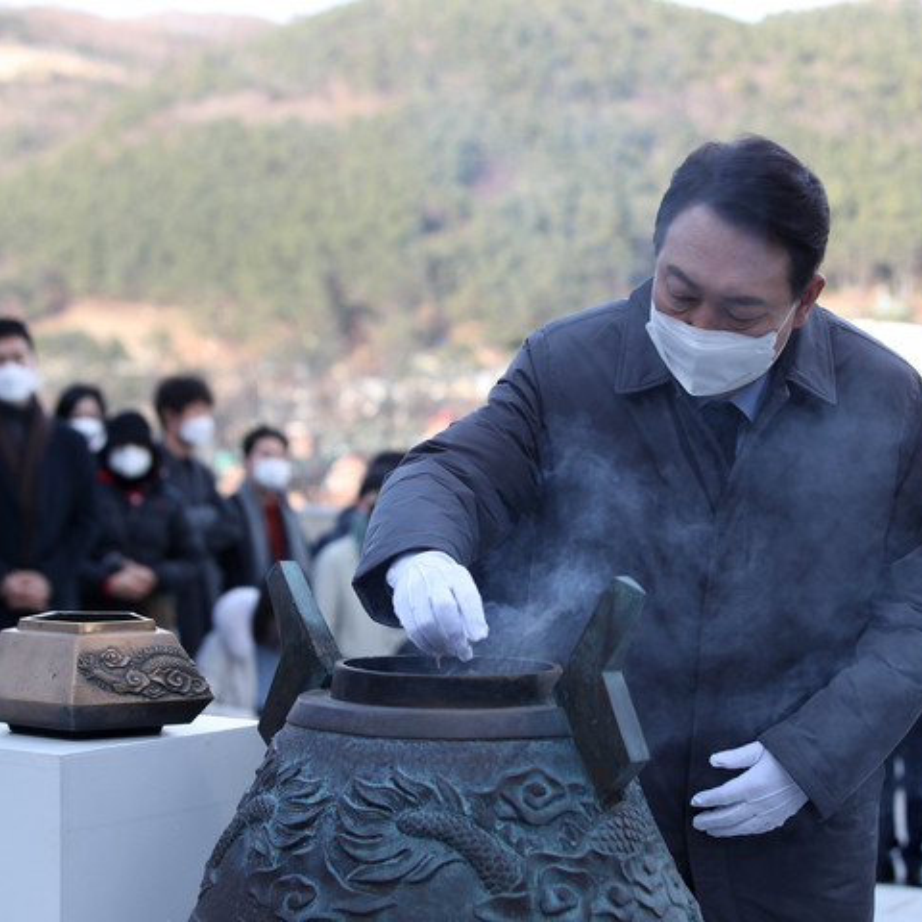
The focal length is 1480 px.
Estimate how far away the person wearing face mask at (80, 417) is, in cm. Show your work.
Opposite edges: (93, 385), (93, 454)
Real span ≈ 32.2 cm
Span in pixels = 454 - 385 = 69 px
Depth = focal length × real span / span in pixels = 1480 × 32.2 / 69 = 690.7 cm
